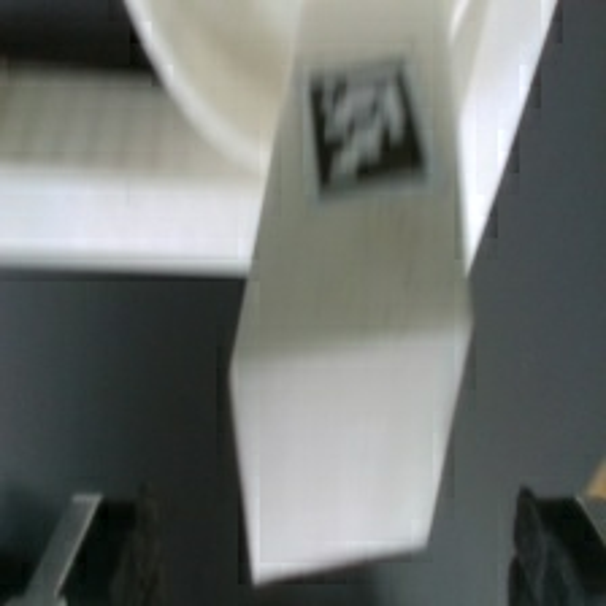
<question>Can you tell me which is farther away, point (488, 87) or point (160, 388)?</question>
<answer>Point (160, 388).</answer>
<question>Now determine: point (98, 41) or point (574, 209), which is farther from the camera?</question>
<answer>Point (574, 209).</answer>
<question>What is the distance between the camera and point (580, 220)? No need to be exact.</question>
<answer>21 cm.</answer>
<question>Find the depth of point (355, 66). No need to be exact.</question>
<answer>9 cm.</answer>
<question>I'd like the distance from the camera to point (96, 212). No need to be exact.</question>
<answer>14 cm.</answer>
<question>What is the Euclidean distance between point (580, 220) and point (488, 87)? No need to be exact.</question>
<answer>10 cm.</answer>
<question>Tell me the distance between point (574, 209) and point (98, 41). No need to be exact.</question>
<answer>21 cm.</answer>
